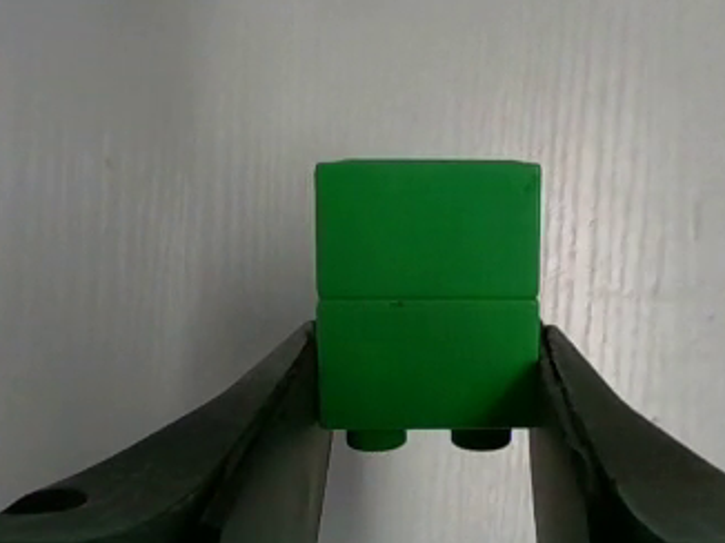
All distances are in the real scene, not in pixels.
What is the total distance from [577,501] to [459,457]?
169mm

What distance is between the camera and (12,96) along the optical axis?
25.7 centimetres

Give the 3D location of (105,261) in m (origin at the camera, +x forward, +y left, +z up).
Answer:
(0.253, 0.071, 0.003)

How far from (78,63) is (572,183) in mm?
147

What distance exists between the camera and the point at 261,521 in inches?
3.78

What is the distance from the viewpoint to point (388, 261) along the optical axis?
0.405 feet

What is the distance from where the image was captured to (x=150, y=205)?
0.834 feet

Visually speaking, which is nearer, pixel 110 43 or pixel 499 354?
pixel 499 354

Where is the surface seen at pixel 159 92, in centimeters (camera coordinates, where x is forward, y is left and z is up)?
(25.7, 5.7, 5.1)

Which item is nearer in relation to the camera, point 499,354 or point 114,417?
point 499,354

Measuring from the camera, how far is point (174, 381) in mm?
251

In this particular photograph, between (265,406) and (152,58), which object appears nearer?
(265,406)

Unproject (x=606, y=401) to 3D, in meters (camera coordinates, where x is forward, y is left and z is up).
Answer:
(0.105, -0.030, -0.016)

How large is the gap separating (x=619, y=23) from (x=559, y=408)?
18.8 centimetres

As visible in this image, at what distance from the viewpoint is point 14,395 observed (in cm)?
25.0

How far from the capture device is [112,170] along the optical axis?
25.5cm

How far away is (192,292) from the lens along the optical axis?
9.95 inches

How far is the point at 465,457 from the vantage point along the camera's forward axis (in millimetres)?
249

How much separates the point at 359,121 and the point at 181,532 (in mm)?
196

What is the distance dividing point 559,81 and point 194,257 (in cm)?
11.9

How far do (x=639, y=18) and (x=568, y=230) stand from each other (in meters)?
0.070
